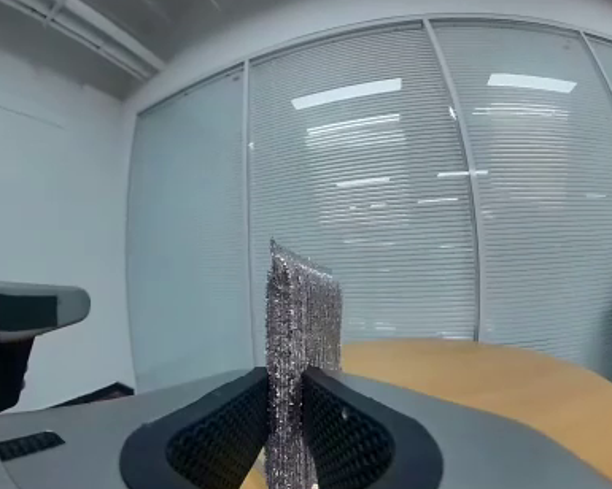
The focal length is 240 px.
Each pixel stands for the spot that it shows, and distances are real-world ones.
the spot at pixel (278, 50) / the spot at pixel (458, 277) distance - 1510 millimeters
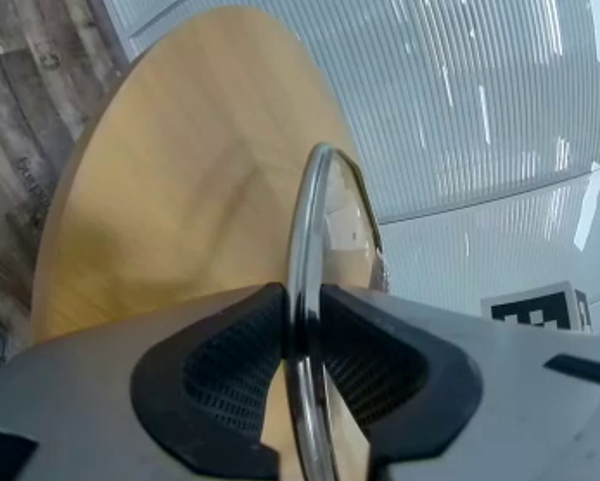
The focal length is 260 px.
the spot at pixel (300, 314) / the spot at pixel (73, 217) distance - 99 millimeters
